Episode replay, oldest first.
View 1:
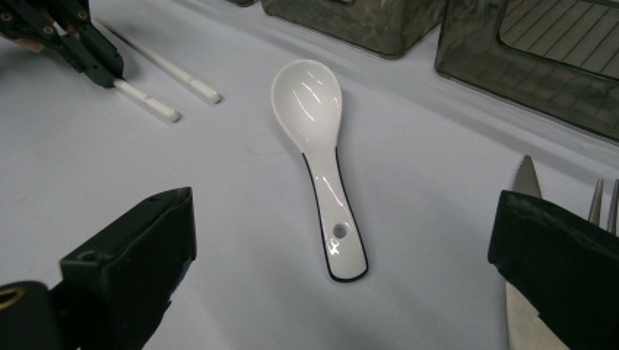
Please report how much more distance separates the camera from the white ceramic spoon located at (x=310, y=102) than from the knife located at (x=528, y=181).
around 50mm
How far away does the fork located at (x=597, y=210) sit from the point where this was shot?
around 135mm
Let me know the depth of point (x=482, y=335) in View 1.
around 115mm
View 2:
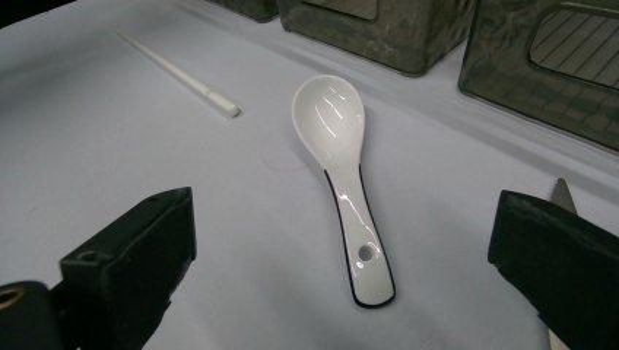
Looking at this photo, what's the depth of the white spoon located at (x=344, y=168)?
around 172mm
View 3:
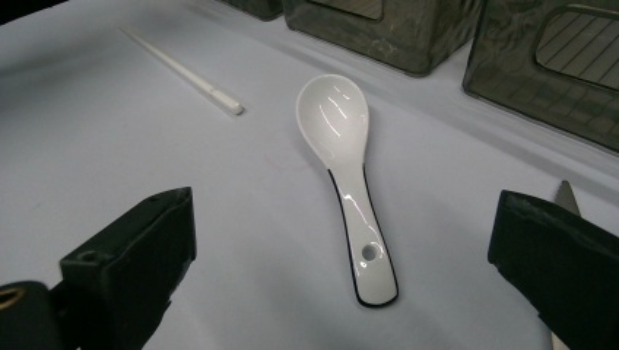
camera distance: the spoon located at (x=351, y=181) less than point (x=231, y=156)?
yep
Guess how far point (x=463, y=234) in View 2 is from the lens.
around 140mm
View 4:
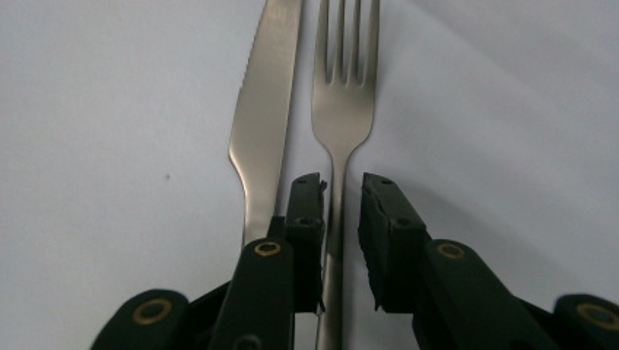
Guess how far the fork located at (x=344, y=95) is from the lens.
around 117mm
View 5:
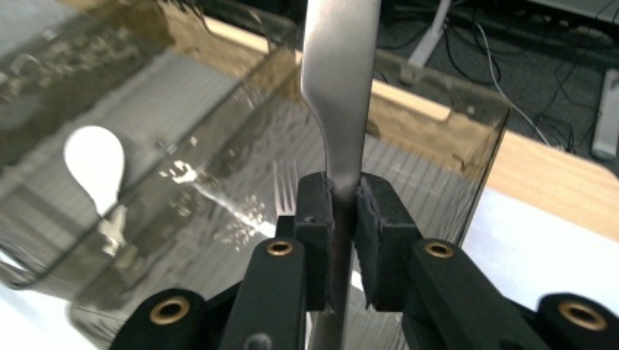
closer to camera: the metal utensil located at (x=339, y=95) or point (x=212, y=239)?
the metal utensil located at (x=339, y=95)
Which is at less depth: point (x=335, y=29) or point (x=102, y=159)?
point (x=335, y=29)
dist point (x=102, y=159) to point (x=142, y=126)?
around 55mm
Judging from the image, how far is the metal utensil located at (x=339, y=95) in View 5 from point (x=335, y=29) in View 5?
around 17mm
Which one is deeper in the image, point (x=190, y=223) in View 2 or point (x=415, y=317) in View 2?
point (x=415, y=317) in View 2
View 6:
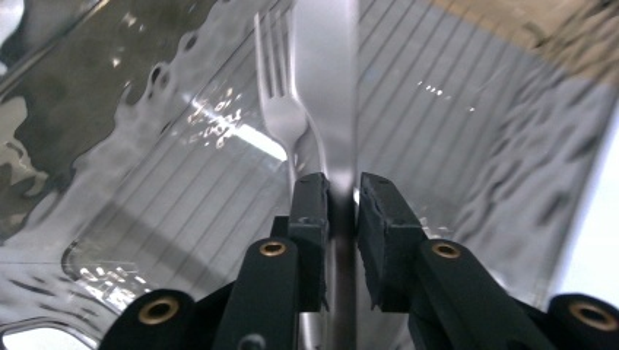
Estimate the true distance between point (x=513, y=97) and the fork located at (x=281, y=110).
around 132mm
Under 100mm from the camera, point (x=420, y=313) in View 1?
nope
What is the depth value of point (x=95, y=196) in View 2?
around 194mm
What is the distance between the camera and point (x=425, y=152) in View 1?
around 169mm
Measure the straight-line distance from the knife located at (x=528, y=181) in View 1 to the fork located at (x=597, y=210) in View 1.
around 27mm
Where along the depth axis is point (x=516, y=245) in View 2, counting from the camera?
around 78mm
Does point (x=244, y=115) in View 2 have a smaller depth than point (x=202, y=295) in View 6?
nope
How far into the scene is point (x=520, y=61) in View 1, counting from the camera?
around 164mm
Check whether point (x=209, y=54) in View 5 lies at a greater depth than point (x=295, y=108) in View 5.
yep
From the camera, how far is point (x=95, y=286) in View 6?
around 142mm
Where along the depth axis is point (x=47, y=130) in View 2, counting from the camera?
around 251mm
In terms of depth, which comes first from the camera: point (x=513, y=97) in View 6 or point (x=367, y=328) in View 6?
point (x=367, y=328) in View 6
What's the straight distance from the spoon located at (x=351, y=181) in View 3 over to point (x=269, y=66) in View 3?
around 139mm
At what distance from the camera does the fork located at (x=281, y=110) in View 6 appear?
around 164mm
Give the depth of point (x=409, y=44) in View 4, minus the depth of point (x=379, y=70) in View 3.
-113mm
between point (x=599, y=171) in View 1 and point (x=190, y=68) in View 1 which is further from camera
point (x=190, y=68) in View 1
